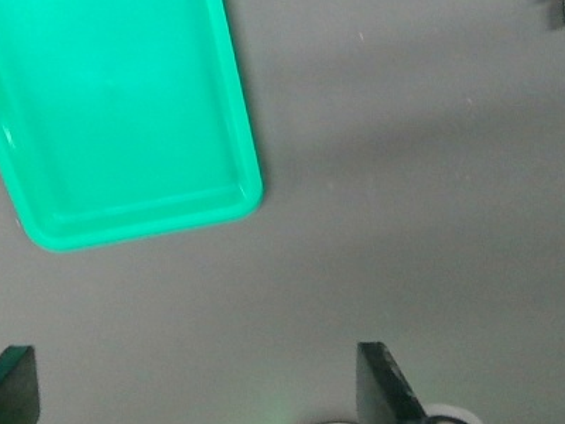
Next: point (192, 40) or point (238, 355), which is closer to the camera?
Closer: point (192, 40)
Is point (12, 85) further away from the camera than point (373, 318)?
no
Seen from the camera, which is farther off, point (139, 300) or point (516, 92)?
Point (139, 300) is deeper.
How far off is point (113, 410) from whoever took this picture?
The camera is 73.2 cm from point (113, 410).
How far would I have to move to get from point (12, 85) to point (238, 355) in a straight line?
Roughly 41.6 cm in a straight line.
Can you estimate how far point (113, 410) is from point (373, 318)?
Just about 36.5 cm.
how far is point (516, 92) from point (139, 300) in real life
Around 47.7 cm, point to point.
